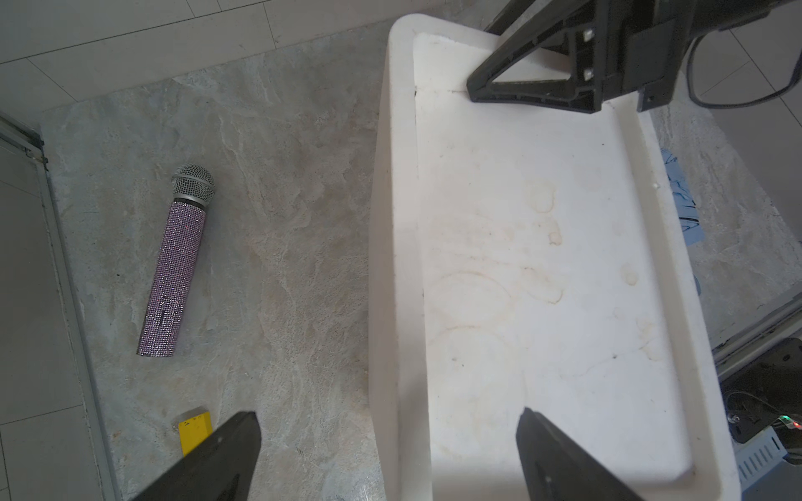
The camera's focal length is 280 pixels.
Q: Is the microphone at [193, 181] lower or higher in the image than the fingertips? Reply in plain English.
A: In the image, the microphone at [193, 181] appears higher than the fingertips.
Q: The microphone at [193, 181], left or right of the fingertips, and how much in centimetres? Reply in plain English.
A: Best guess: 25.4 centimeters to the left.
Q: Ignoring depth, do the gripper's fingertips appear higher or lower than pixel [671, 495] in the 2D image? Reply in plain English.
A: In the 2D image, the gripper's fingertips appear higher than pixel [671, 495].
